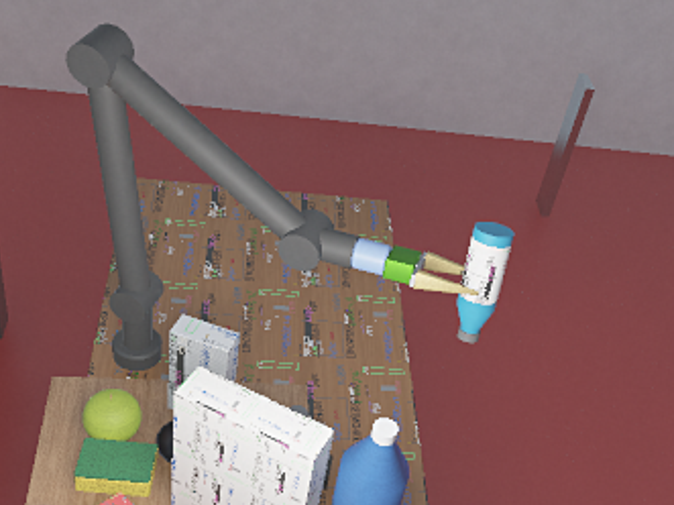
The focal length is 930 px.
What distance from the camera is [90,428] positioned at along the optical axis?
1.374 m

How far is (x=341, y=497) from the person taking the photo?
45.68 inches

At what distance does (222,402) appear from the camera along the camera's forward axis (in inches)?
44.69

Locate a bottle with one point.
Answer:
[483,275]

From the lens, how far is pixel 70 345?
264.6 centimetres

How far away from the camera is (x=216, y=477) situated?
119.8 cm

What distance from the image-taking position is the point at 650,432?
267.1cm

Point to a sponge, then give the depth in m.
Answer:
(117, 467), 1.339 m

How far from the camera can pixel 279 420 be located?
44.26 inches

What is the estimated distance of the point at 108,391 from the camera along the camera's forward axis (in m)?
1.396
